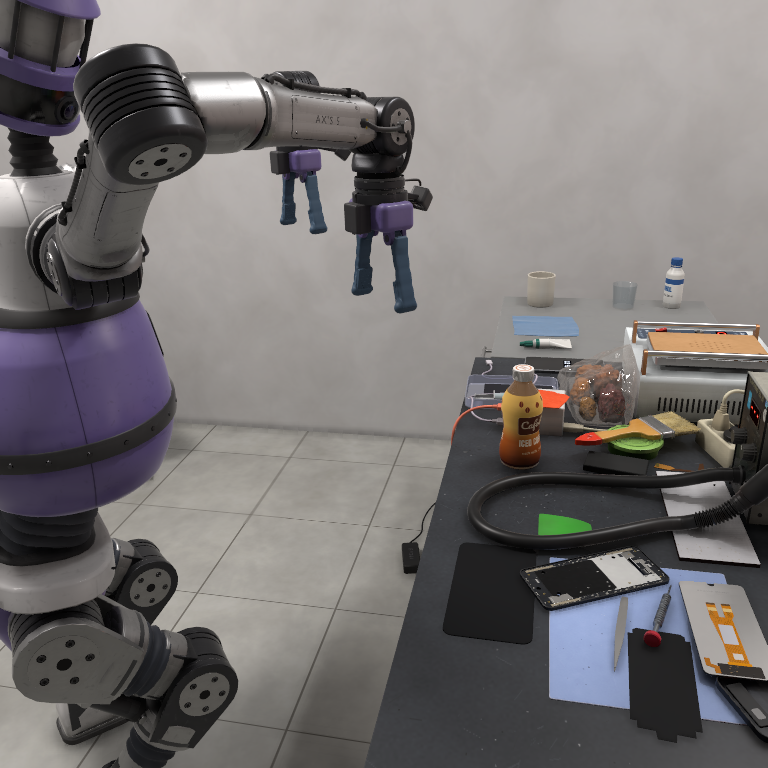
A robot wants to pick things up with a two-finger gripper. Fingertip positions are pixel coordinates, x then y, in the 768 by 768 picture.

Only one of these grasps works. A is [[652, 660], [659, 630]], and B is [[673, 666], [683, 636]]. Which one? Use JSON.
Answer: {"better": "A", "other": "misses"}

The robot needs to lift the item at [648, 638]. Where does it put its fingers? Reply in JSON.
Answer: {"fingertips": [[635, 636], [668, 650]]}

